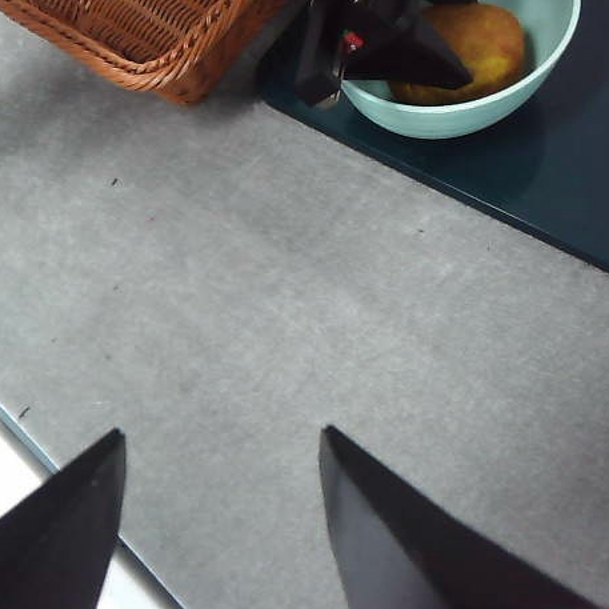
### Ignoring left-right and up-down, how far ahead of the fingers along the gripper's pointing direction is the bowl near (459, 120)?
0.200 metres

### To line the hand up with the yellow-brown fruit near (476, 47), how far left or right, and how far up or down?
right by 0.126 metres; up by 0.082 metres

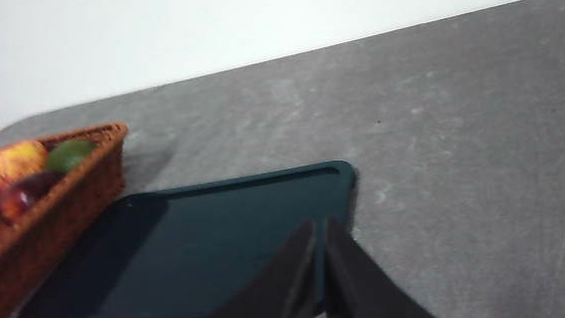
### Ignoring left-right and up-down, how far ahead of the fingers along the gripper's pointing direction is the dark tray near (190, 252)?
0.205 metres

### To line the hand up with the dark tray near (190, 252), how far left or right, and how far up or down?
left by 0.104 metres; down by 0.160 metres

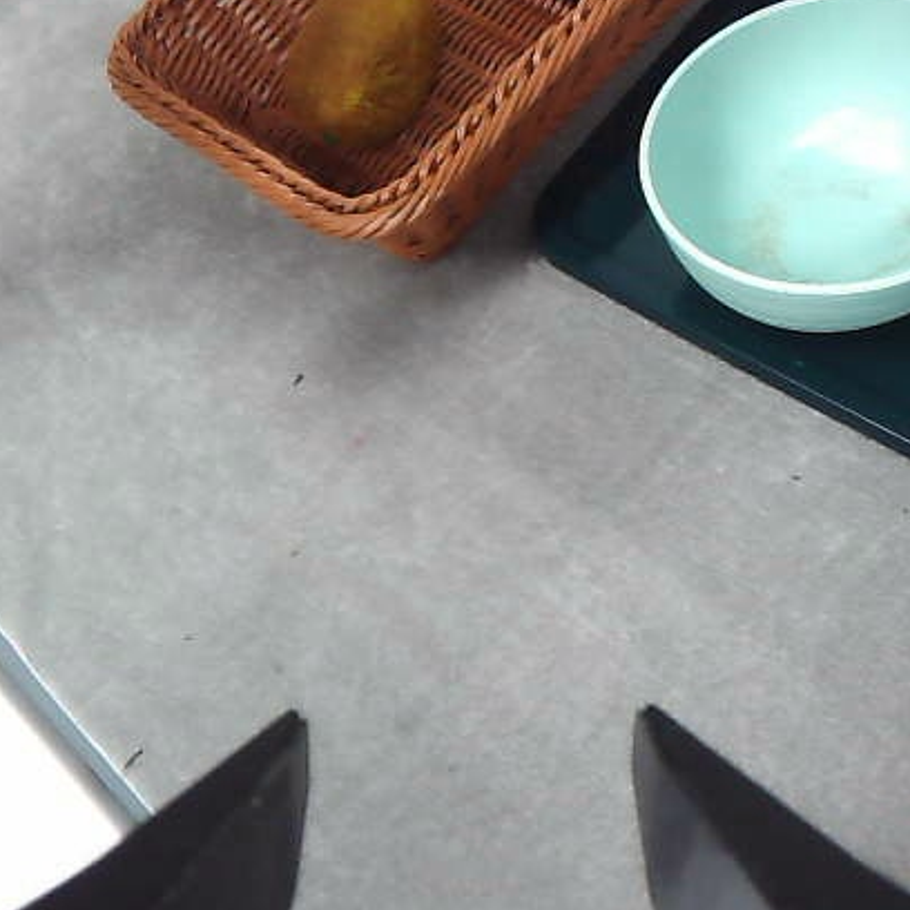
### Ignoring left-right and up-down, how far ahead of the fingers along the gripper's pointing direction is the yellow-brown fruit?
0.334 metres

### To line the hand up with the yellow-brown fruit, how far left or right, and how far up or down?
left by 0.040 metres; up by 0.093 metres

